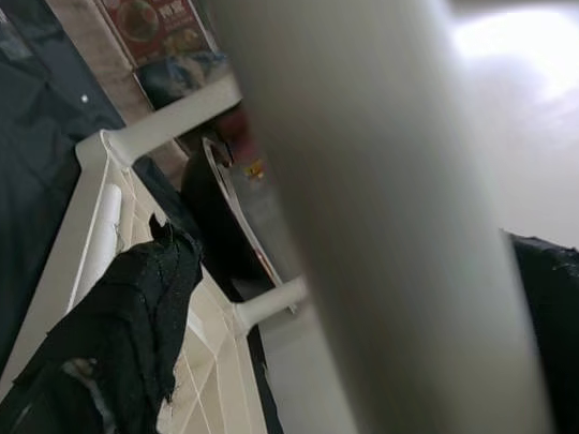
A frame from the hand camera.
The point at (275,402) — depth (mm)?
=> ~816 millimetres
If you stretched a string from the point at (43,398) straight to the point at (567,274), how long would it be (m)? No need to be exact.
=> ~0.08 metres
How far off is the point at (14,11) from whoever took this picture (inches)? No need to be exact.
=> ~19 inches
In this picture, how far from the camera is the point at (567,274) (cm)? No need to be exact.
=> ~7 centimetres
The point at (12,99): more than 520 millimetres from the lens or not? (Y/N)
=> N
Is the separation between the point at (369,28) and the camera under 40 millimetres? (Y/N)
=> N
